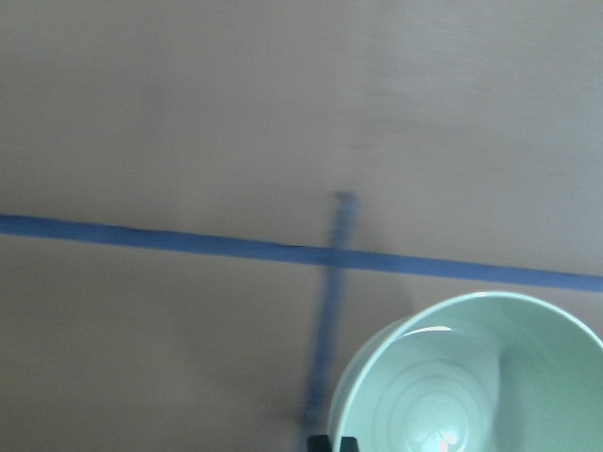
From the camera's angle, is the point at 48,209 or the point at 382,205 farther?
the point at 382,205

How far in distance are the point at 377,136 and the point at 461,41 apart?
8.4 centimetres

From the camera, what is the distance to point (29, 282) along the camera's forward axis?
0.21 m

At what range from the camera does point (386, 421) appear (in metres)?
0.21

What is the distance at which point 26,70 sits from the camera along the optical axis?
220 mm

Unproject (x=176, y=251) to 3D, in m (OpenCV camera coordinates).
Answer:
(-0.065, 0.012, 0.227)

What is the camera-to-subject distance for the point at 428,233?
0.838ft

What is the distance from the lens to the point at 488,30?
0.27 metres

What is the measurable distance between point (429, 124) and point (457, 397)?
153 mm

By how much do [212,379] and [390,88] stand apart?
0.19 m

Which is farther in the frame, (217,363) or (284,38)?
(284,38)

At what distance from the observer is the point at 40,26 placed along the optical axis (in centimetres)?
22.3

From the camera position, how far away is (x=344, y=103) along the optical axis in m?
0.25

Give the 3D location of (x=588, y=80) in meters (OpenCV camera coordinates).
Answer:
(0.188, -0.097, 0.286)

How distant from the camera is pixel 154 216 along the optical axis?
22.6cm

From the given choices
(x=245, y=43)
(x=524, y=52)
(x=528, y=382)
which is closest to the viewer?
(x=528, y=382)

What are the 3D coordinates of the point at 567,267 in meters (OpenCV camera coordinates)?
(0.166, 0.025, 0.272)

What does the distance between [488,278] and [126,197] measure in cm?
20.9

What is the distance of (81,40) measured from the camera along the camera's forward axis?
22.6cm

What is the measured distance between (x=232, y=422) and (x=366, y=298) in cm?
9.7

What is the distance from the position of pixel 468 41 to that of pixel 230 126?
0.16 meters

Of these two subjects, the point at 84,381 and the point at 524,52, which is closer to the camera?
the point at 84,381

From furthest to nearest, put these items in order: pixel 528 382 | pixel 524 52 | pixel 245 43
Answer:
1. pixel 524 52
2. pixel 245 43
3. pixel 528 382
